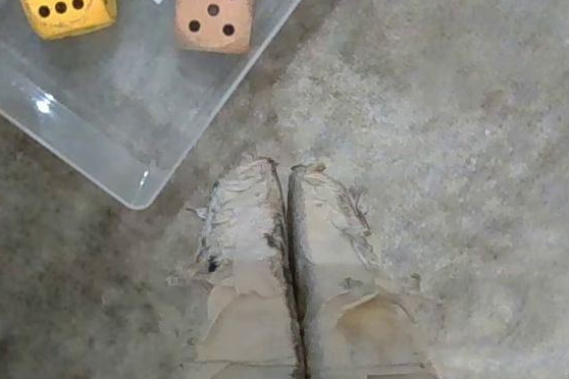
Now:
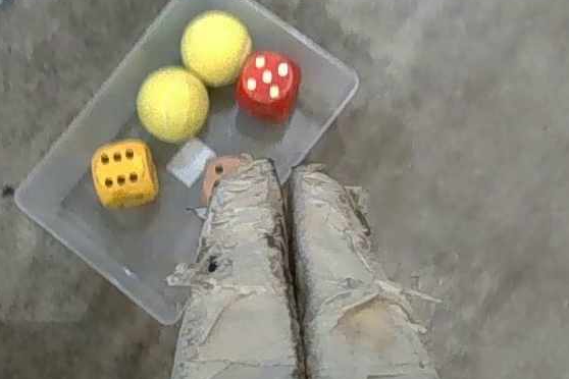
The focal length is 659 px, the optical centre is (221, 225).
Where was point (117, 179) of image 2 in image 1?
[56, 6]
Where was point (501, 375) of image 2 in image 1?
[546, 244]
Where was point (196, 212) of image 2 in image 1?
[169, 41]
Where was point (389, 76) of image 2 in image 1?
out of view
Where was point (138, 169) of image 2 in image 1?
out of view
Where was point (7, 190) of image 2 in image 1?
out of view
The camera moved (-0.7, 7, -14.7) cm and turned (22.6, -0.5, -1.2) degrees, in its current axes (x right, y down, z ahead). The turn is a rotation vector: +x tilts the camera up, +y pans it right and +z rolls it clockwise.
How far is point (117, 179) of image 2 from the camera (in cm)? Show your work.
In image 1: (56, 6)
Lens distortion: small
Without the rotation = (56, 6) rotated by (-22.6, 0.5, 1.2) degrees = (72, 271)
Shift in y = 271 - 179 = 92 px
Pixels from centre = 271 - 225 = 46 px
Depth = (focal length * move down - pixels from centre * move ahead) / shift = (659 * 7 - 46 * (-14.7)) / 92 = (4613 - (-676.2)) / 92 = 5289.2 / 92 = 57.5 cm
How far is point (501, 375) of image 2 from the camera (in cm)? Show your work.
In image 1: (546, 244)
Lens distortion: small
Without the rotation = (546, 244) rotated by (-22.6, 0.5, 1.2) degrees = (582, 531)
Shift in y = 531 - 375 = 156 px
Pixels from centre = 531 - 225 = 306 px
Depth = (focal length * move down - pixels from centre * move ahead) / shift = (659 * 7 - 306 * (-14.7)) / 156 = (4613 - (-4498.2)) / 156 = 9111.2 / 156 = 58.4 cm
